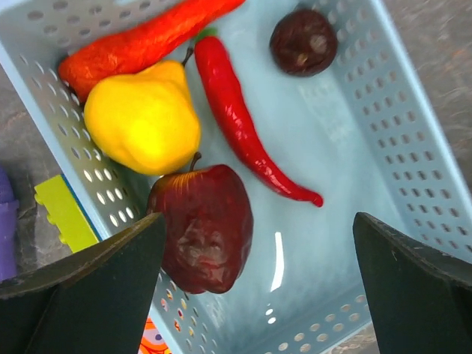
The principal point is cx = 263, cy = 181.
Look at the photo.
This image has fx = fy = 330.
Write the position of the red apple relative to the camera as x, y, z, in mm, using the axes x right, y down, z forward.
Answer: -36, 27, 194
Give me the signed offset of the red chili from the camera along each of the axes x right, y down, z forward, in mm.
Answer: -11, -36, 241
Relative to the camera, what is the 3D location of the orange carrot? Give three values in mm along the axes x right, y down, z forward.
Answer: -83, -96, 223
